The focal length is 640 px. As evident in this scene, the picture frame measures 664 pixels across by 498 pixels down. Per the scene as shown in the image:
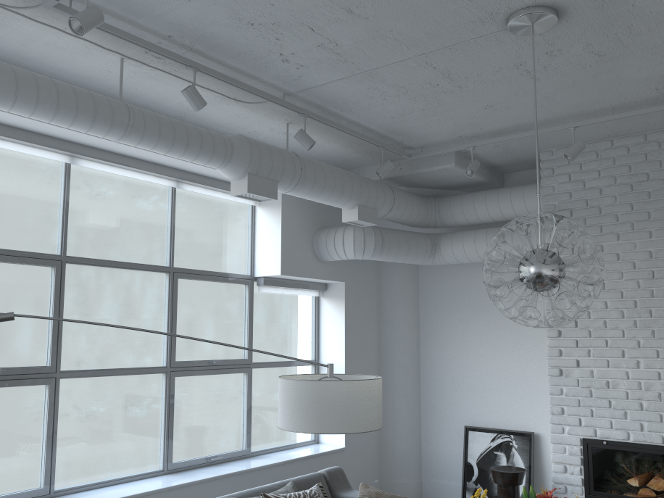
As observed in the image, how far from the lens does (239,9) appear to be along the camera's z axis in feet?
10.4

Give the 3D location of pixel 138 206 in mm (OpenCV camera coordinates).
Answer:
(-7192, -1558, 23811)

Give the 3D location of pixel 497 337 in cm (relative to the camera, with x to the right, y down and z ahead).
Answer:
(160, 85, 620)

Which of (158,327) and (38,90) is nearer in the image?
(38,90)

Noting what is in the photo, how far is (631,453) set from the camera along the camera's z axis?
4.85 m

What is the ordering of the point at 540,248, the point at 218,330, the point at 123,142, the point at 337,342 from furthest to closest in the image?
the point at 218,330 → the point at 337,342 → the point at 123,142 → the point at 540,248

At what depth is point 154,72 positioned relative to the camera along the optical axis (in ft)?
12.9

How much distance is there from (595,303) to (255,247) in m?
2.89

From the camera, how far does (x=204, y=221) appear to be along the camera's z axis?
26.3m

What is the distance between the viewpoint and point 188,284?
25.2 m

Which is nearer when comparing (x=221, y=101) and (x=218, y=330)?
(x=221, y=101)

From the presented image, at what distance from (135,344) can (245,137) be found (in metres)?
19.7

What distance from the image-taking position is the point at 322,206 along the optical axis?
6.09m

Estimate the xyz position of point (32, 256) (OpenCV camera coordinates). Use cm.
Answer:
(-194, 5, 415)

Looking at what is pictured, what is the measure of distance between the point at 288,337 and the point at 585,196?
2395 centimetres

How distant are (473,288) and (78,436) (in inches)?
702

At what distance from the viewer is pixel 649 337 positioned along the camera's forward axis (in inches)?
191

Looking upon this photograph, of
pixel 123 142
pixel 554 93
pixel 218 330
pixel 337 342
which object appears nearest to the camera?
pixel 123 142

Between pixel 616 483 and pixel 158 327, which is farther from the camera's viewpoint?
pixel 158 327

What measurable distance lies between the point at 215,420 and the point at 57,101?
2319 cm

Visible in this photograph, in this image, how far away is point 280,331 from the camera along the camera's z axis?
28.1m

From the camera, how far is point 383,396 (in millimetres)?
6575

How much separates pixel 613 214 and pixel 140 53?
3725 mm
